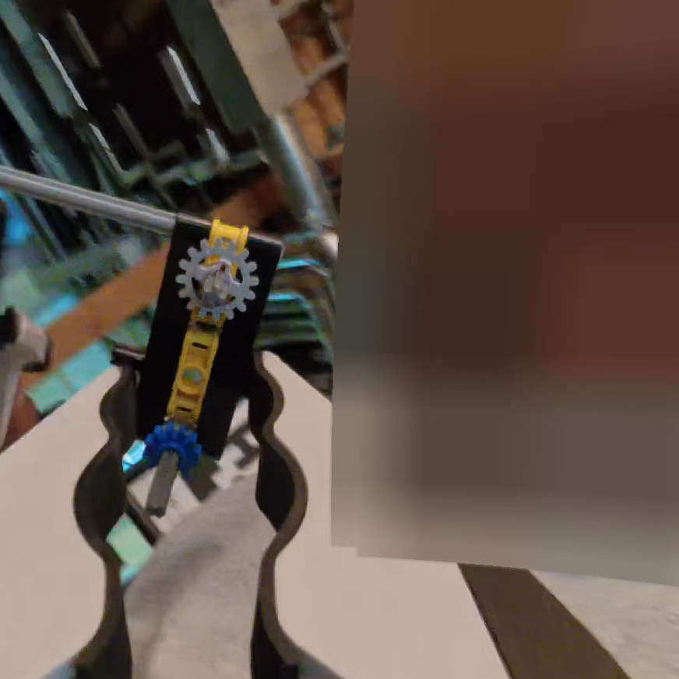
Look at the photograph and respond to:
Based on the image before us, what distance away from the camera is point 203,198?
430.4 cm

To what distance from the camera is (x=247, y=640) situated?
274 mm

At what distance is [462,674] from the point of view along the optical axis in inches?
2.70

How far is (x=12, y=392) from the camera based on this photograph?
0.246 meters

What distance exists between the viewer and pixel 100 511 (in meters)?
0.089

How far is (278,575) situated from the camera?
0.253ft
